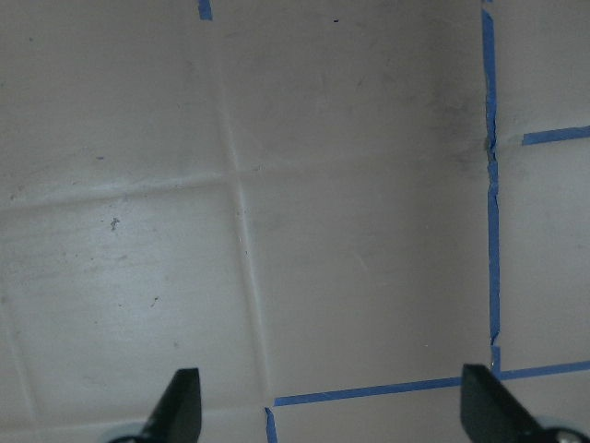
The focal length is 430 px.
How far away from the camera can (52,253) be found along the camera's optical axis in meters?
0.417

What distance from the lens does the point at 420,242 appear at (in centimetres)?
41.6

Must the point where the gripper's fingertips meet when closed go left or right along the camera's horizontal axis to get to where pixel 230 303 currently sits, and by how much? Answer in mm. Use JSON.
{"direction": "left", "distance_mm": 79}

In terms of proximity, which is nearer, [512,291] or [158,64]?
[158,64]

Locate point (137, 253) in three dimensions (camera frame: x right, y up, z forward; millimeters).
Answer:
(-155, -31, 418)

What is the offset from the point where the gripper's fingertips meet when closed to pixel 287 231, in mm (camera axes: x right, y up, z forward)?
(-21, 48, 253)

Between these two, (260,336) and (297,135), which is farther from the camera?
(260,336)

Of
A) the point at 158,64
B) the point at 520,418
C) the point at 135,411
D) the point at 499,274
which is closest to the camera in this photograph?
the point at 520,418

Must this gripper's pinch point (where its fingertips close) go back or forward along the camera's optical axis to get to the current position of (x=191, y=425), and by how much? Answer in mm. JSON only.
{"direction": "back", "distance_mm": 27}

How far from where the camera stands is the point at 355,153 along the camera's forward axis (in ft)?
1.302

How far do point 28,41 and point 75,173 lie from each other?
0.393 feet

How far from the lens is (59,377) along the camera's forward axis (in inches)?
17.63

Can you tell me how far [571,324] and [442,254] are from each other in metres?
0.157

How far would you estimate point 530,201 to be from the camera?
40.7cm

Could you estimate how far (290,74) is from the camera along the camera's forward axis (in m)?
0.381

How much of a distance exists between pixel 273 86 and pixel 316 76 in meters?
0.040

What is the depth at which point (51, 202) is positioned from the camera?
40.6cm

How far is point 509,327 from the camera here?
0.436 meters

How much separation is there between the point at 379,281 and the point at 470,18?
25.1 cm

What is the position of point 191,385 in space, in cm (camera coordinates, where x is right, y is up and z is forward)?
(-3.3, -5.1, 13.4)

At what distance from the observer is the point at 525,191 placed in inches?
15.93

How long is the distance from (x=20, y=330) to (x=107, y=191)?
0.580ft

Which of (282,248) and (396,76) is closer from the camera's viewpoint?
(396,76)

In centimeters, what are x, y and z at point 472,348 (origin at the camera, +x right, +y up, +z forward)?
(18.1, -13.1, 44.1)

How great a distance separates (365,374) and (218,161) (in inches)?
10.39

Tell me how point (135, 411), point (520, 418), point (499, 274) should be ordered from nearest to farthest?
point (520, 418), point (499, 274), point (135, 411)

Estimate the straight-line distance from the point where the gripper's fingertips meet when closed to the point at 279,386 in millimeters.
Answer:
314
